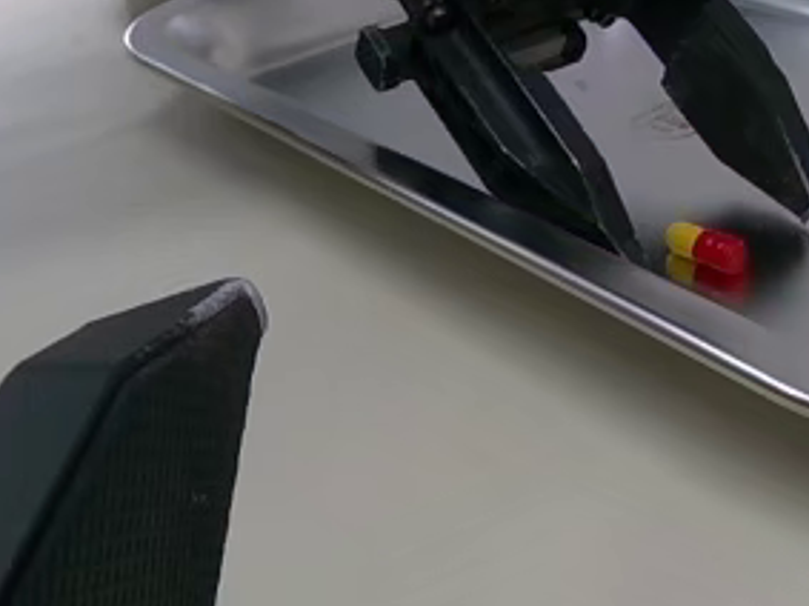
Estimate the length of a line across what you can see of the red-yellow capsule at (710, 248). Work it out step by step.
Actual size ≈ 1.8 cm
Opposite edges: (668, 238), (748, 258)
Size in the image = √((748 − 668)² + (258 − 238)²) = 82 px
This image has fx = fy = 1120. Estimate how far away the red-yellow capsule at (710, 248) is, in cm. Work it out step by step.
Distance = focal length × actual size ÷ size in the image = 1120 × 1.8 ÷ 82 = 24.6 cm
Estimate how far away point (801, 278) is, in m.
0.24
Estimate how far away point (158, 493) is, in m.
0.08
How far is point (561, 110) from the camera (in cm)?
23.5
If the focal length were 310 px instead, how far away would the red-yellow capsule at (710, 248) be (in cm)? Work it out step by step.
Distance = focal length × actual size ÷ size in the image = 310 × 1.8 ÷ 82 = 6.8 cm
